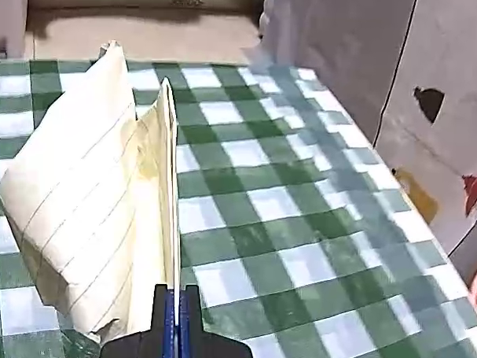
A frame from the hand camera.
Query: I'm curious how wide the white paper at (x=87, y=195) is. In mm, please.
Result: 50
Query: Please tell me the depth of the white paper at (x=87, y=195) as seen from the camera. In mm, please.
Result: 128
